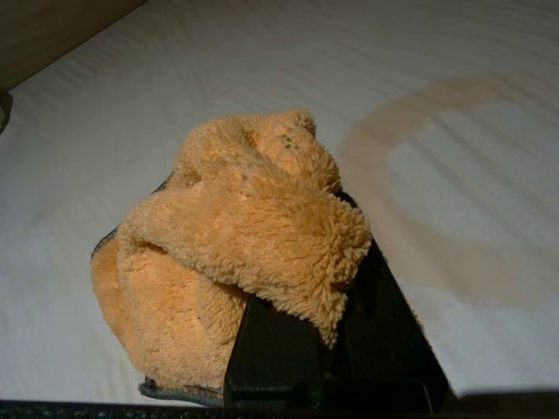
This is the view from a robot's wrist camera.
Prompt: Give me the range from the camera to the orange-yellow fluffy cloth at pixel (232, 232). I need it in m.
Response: 0.087m, roughly.

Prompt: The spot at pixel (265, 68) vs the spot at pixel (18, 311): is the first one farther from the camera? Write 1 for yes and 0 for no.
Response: 1

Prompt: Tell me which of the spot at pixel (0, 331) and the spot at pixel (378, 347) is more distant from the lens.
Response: The farther one is the spot at pixel (0, 331).

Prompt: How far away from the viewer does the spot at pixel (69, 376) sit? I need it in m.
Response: Around 0.190m.

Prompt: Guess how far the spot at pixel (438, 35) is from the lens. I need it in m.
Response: Around 0.246m.

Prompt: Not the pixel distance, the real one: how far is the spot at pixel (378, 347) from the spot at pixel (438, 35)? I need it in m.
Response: About 0.237m, straight-line.

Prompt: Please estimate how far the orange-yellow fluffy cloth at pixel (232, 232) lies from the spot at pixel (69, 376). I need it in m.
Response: Around 0.161m, point to point.

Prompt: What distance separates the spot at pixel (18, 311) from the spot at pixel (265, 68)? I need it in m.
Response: roughly 0.225m

